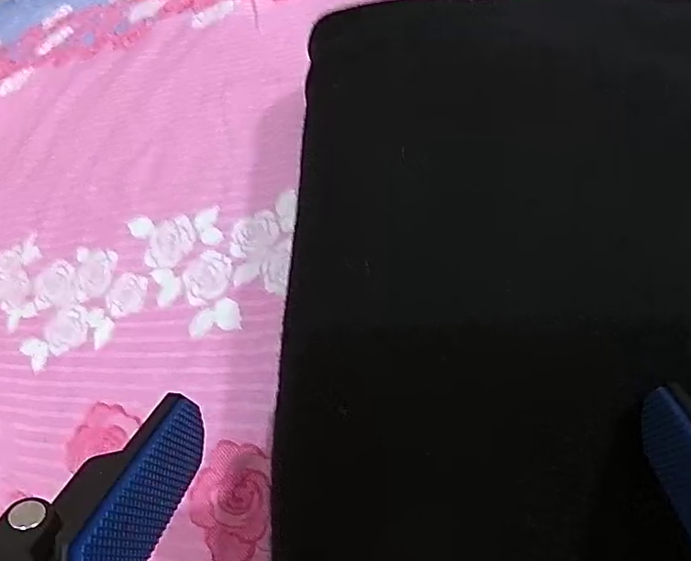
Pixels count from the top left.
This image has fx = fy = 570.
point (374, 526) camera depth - 11.1 cm
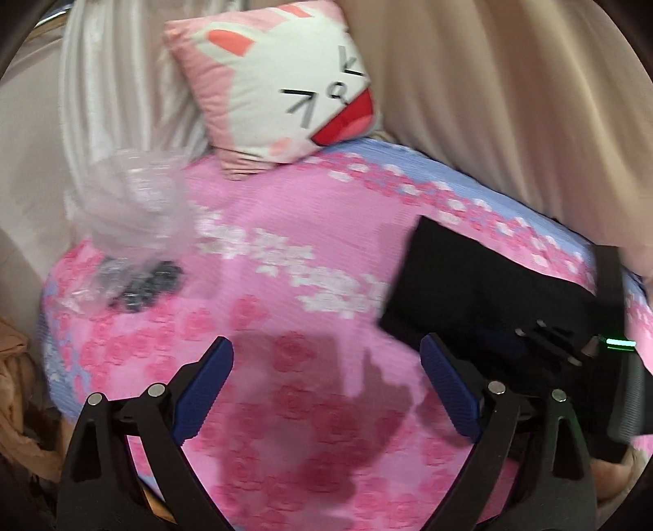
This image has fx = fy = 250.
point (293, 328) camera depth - 21.7 cm
